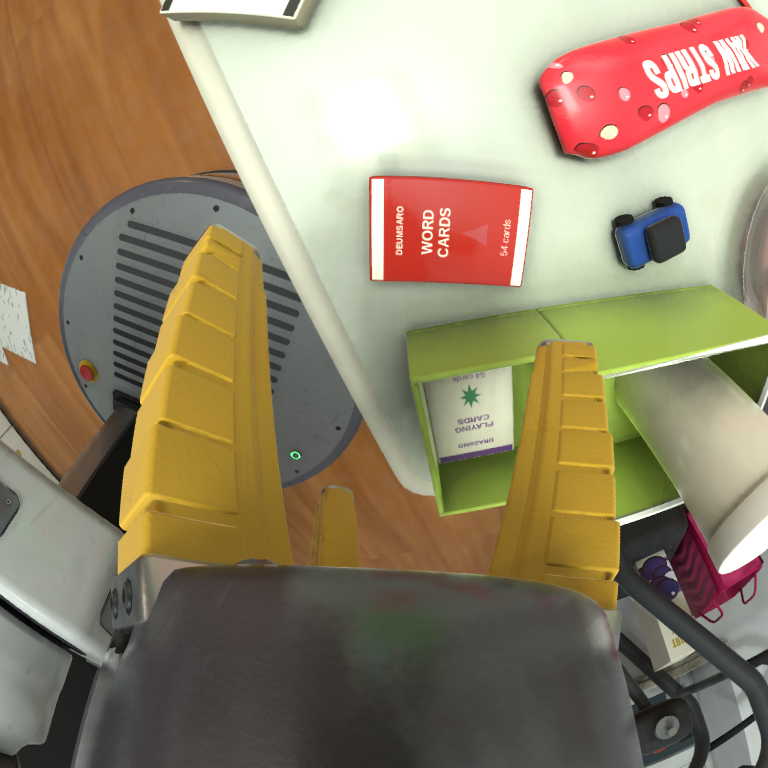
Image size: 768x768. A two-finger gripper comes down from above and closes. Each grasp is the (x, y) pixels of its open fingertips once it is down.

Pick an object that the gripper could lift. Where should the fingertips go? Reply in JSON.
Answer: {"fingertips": [[444, 291], [451, 160]]}

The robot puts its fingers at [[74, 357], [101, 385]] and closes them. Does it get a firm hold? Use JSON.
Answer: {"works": true}

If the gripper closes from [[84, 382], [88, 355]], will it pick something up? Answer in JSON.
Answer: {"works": true}

